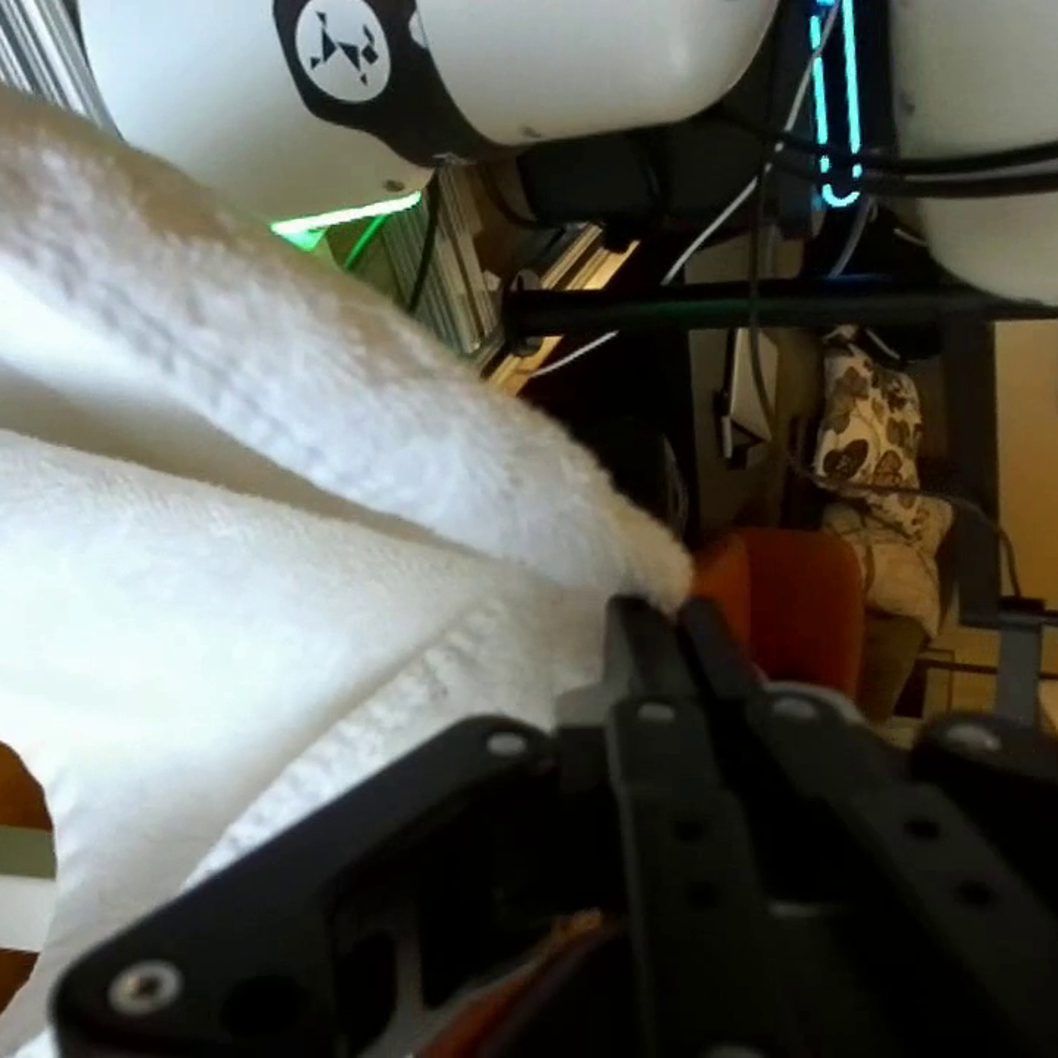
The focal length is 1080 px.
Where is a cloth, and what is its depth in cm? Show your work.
Pixel: (889, 523)
Opposite edges: (868, 356), (899, 614)
Span in pixels = √((899 - 868)² + (614 - 356)²) = 260 px
Actual span ≈ 86.1 cm
Depth = focal length · actual span / span in pixels = 1080 · 86.1 / 260 = 357.6 cm
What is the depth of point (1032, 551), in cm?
350.7
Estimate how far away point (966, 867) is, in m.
0.09
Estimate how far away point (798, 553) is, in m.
2.58
